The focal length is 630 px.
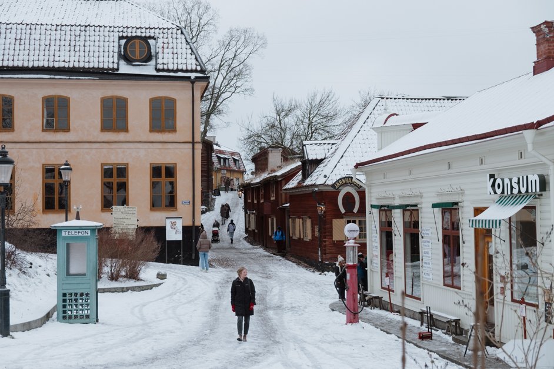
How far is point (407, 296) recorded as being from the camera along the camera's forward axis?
52.6 feet

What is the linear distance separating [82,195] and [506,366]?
22.1 m

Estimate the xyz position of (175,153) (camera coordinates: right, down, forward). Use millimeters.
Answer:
(-4549, -1411, 28250)

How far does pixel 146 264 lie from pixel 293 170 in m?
16.1

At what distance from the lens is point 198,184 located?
28.4 m

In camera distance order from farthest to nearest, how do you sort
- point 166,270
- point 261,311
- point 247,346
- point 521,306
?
point 166,270 → point 261,311 → point 247,346 → point 521,306

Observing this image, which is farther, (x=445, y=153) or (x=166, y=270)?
(x=166, y=270)

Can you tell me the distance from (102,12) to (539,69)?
2268 centimetres

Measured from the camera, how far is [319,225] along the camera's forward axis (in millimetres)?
28828

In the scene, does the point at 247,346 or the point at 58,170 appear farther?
the point at 58,170

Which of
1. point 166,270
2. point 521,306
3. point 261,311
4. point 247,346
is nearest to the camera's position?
point 521,306

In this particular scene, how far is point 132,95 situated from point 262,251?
590 inches

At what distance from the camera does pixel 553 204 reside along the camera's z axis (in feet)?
32.3

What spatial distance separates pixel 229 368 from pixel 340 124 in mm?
47024

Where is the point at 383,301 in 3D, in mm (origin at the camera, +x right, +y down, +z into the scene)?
(2917, 3208, 17312)

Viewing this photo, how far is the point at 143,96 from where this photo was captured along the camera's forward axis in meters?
28.0

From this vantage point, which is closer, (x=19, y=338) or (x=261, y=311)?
(x=19, y=338)

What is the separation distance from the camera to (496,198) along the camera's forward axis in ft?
37.9

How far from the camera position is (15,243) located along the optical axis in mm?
16516

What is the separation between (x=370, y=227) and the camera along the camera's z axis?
18328 mm

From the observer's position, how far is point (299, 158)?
44781 mm

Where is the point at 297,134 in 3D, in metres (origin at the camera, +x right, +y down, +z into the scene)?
(1.84, -4.56, 57.19)

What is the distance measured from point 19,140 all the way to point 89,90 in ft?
12.3
